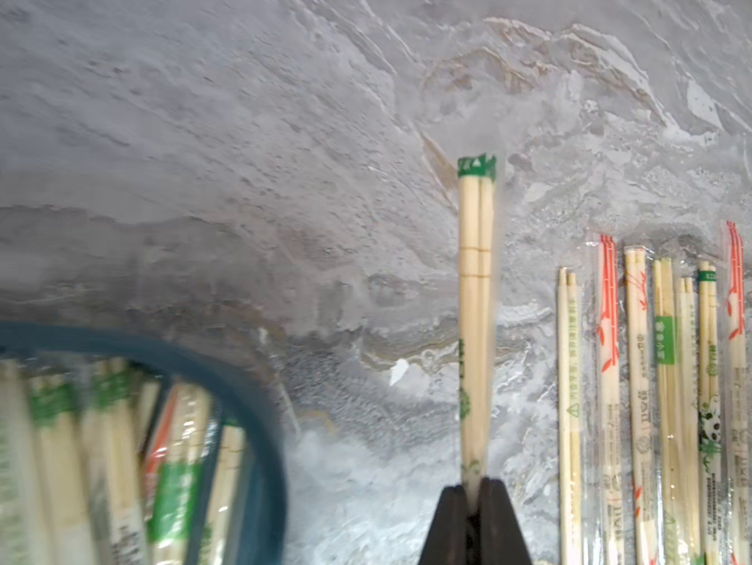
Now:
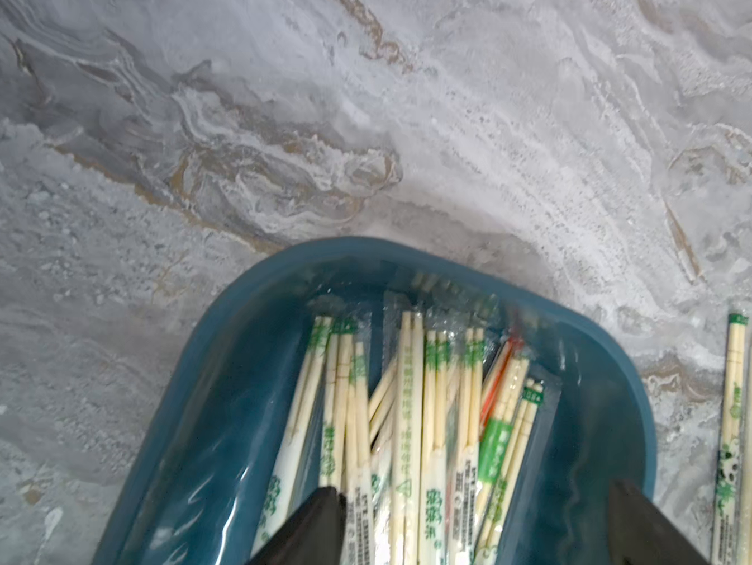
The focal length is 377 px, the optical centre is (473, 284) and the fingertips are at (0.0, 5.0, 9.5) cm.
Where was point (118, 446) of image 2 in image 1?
out of view
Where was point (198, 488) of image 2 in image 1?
out of view
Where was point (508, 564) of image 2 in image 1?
out of view
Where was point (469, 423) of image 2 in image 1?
[120, 480]
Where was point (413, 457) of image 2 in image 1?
[33, 544]
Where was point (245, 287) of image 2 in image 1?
out of view
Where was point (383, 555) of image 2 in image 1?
out of view
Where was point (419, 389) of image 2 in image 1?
[29, 456]
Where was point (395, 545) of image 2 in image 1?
out of view
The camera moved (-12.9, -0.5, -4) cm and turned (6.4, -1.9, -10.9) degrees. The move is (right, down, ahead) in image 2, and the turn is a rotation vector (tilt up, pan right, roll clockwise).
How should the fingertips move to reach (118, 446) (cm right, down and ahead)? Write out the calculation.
In image 1: out of view, so can't triangulate
Depth by eye: about 14.9 cm
Right of the camera: about -14.1 cm
Down from the camera: about 6.0 cm
From the fingertips = (right, down, depth) - fingertips = (-14.1, 6.0, 14.9) - (0.0, 5.0, 9.5) = (-14.1, 1.0, 5.4) cm
If I closed now, would that point be between the fingertips? no
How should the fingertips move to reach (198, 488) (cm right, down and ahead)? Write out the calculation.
In image 1: out of view, so can't triangulate
Depth by eye: about 14.1 cm
Right of the camera: about -10.3 cm
Down from the camera: about 7.1 cm
From the fingertips = (right, down, depth) - fingertips = (-10.3, 7.1, 14.1) - (0.0, 5.0, 9.5) = (-10.3, 2.1, 4.6) cm
If I closed now, would that point be between the fingertips? no
